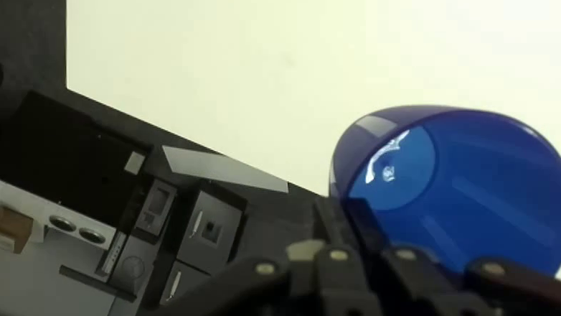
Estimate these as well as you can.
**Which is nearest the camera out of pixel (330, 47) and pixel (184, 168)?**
In this photo, of pixel (330, 47) and pixel (184, 168), the one closer to the camera is pixel (330, 47).

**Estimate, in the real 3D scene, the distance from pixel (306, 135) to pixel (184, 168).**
The straight-line distance between pixel (306, 135) and pixel (184, 168) is 5.8ft.

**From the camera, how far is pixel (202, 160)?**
Seen from the camera, pixel (202, 160) lies at a depth of 7.7ft.

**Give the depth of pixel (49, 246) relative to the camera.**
Relative to the camera, pixel (49, 246) sits at a depth of 9.1ft.

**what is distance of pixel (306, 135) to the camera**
In camera coordinates, pixel (306, 135) has a depth of 2.4ft.

